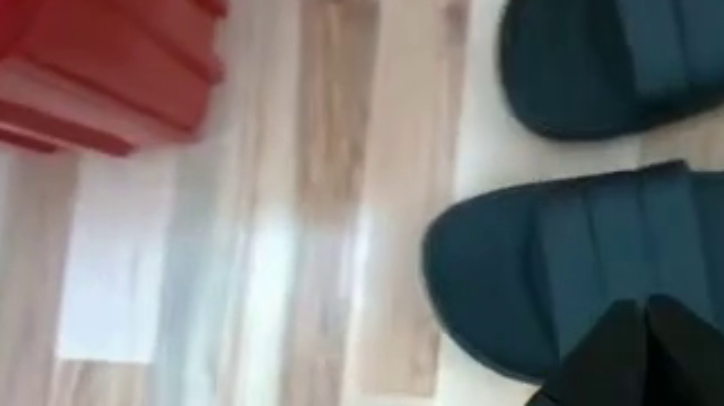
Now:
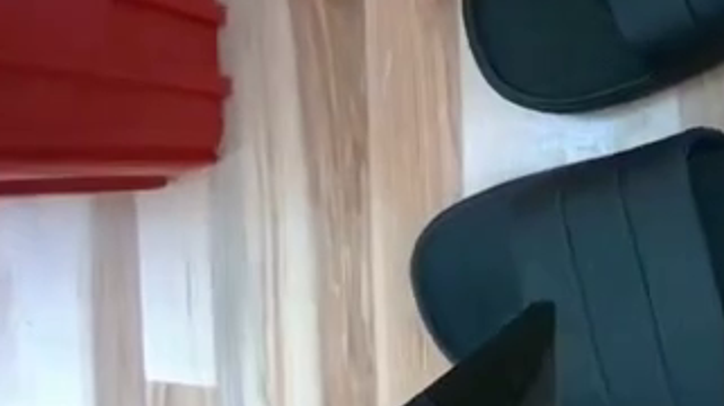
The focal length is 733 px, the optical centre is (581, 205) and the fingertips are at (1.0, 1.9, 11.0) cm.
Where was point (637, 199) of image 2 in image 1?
[651, 206]
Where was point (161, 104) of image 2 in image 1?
[172, 72]
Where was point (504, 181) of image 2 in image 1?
[497, 188]
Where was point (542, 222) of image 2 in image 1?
[567, 219]
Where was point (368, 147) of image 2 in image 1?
[365, 147]
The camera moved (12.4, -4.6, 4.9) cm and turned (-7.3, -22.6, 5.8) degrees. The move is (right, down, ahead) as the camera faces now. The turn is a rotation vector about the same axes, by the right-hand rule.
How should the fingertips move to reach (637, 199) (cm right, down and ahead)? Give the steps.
Same point in image 1: (651, 206)
Lens distortion: small
Corrected for the turn = (651, 206) rotated by (7.3, 22.6, -5.8) degrees = (968, 81)
Disparity in x = 968 − 637 = 331 px
Pixels from centre = 968 − 581 = 387 px
Depth = (focal length × move right − pixels from centre × move ahead) / disparity = (733 × 12.4 − 387 × 4.9) / 331 = (9089.2 − 1896.3) / 331 = 7192.9 / 331 = 21.7 cm
Right of the camera = (x − centre x) × depth / focal length = (637 − 581) × 21.7 / 733 = 1.7 cm
Down from the camera = (y − centre y) × depth / focal length = (199 − 205) × 21.7 / 733 = -0.2 cm
Offset = (right, down, depth) − fingertips = (1.7, -0.2, 21.7) − (1.0, 1.9, 11.0) = (0.7, -2.1, 10.7) cm
Between the fingers? no
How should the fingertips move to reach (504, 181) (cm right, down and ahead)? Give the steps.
Same point in image 1: (497, 188)
Lens distortion: small
Corrected for the turn = (497, 188) rotated by (7.3, 22.6, -5.8) degrees = (786, 84)
Disparity in x = 786 − 504 = 282 px
Pixels from centre = 786 − 581 = 205 px
Depth = (focal length × move right − pixels from centre × move ahead) / disparity = (733 × 12.4 − 205 × 4.9) / 282 = (9089.2 − 1004.5) / 282 = 8084.7 / 282 = 28.7 cm
Right of the camera = (x − centre x) × depth / focal length = (504 − 581) × 28.7 / 733 = -3.0 cm
Down from the camera = (y − centre y) × depth / focal length = (181 − 205) × 28.7 / 733 = -0.9 cm
Offset = (right, down, depth) − fingertips = (-3.0, -0.9, 28.7) − (1.0, 1.9, 11.0) = (-4.0, -2.8, 17.7) cm
Between the fingers? no
